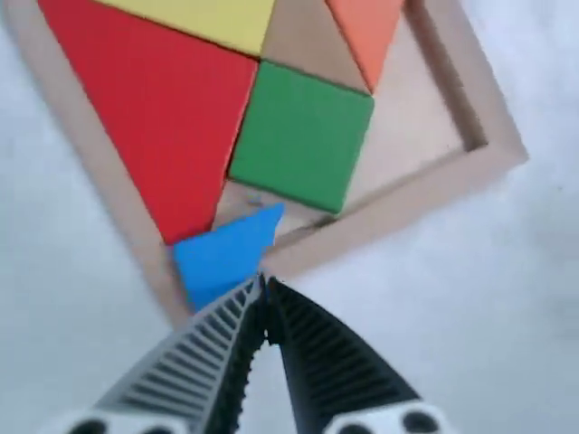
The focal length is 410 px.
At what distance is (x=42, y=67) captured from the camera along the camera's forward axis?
0.116 metres

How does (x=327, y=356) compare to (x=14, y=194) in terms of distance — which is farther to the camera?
(x=14, y=194)

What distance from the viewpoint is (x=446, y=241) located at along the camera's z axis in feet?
0.422

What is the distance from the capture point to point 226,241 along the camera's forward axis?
118 mm

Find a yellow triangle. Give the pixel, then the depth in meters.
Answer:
[204, 18], 0.112 meters

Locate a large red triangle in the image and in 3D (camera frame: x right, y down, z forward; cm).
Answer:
(155, 108), at (-3.5, -2.9, 11.5)

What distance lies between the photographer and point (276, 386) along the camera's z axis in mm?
134

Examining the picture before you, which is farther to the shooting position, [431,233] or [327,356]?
[431,233]

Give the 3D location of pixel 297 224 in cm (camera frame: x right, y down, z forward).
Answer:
(0.5, 0.4, 12.5)

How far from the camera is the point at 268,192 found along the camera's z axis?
0.404 ft

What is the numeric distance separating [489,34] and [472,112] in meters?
0.023

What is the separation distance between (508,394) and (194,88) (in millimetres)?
139

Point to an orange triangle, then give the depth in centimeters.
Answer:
(366, 27), 11.5 centimeters

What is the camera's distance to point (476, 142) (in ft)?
0.404

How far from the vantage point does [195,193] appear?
0.389 ft

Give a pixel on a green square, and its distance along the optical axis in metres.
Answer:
[300,136], 0.117 metres

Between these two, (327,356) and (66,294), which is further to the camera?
(66,294)

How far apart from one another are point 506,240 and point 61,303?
141 mm

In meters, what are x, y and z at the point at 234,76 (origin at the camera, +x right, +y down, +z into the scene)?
(-0.012, -0.037, 0.114)

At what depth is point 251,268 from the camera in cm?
12.1

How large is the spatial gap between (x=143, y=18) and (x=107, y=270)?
0.075 meters
